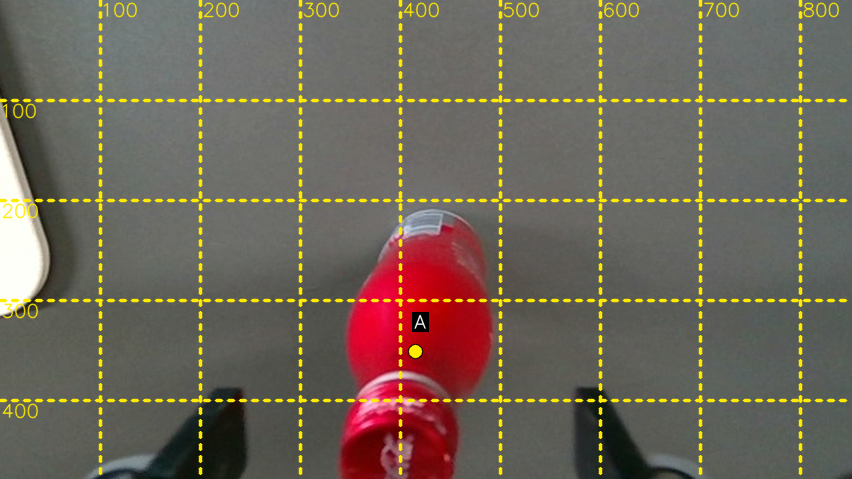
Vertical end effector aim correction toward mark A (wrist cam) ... Up
